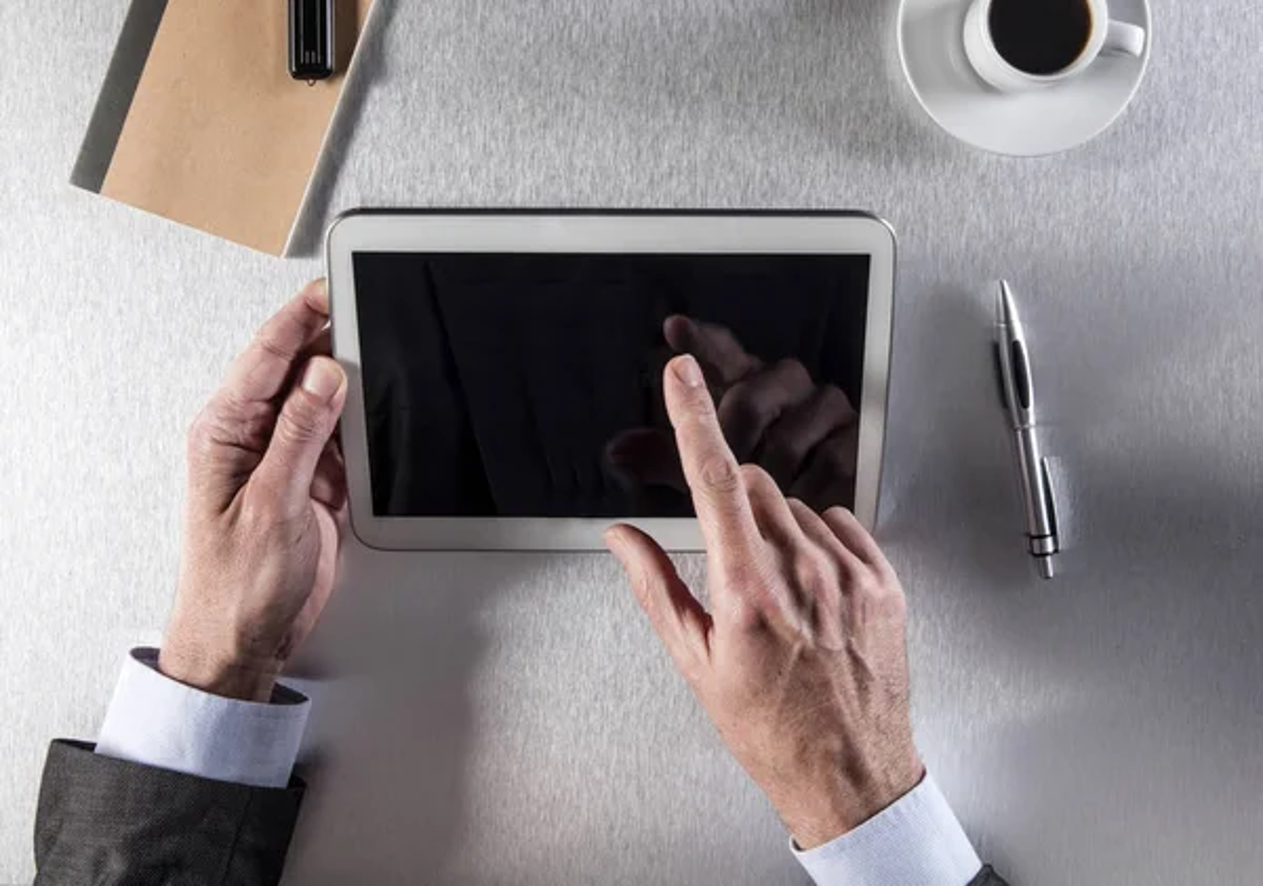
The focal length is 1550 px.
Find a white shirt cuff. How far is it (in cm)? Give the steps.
Position in the image: (201, 727)
Opposite edges: (108, 710), (297, 748)
Size in pixels = √((297 − 108)² + (748 − 710)²) = 193 px
Real size ≈ 8.8 cm
Distance = focal length × real size ÷ size in pixels = 1550 × 8.8 ÷ 193 = 70.7 cm
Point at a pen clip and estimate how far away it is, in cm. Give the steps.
Position in the image: (1051, 504)
Opposite edges: (1043, 459), (1057, 552)
Size in pixels = √((1057 − 1043)² + (552 − 459)²) = 94 px
Real size ≈ 4.2 cm
Distance = focal length × real size ÷ size in pixels = 1550 × 4.2 ÷ 94 = 69.3 cm
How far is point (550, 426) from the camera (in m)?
0.689
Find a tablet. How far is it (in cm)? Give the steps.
Position in the image: (588, 358)
Opposite edges: (352, 388), (887, 341)
Size in pixels = √((887 − 352)² + (388 − 341)²) = 537 px
Real size ≈ 23.6 cm
Distance = focal length × real size ÷ size in pixels = 1550 × 23.6 ÷ 537 = 68.1 cm
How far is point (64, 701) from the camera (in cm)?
73.1
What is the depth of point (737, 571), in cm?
64.2
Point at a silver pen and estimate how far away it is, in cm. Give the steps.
Position in the image: (1026, 434)
Opposite edges: (1000, 280), (1049, 577)
Size in pixels = √((1049 − 1000)² + (577 − 280)²) = 301 px
Real size ≈ 13.5 cm
Distance = focal length × real size ÷ size in pixels = 1550 × 13.5 ÷ 301 = 69.5 cm
